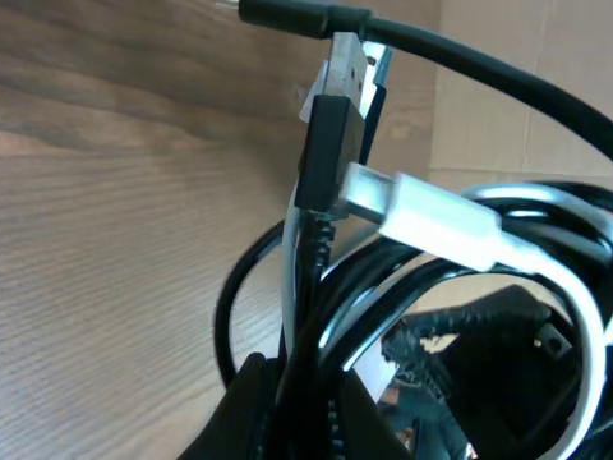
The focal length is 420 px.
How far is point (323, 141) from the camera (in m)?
0.089
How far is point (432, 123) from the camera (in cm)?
82.2
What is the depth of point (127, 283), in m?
0.229
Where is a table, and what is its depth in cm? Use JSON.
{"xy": [144, 217], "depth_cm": 23.3}
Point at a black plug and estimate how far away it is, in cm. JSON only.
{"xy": [323, 141], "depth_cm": 8.9}
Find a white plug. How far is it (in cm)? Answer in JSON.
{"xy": [432, 219], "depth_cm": 8.7}
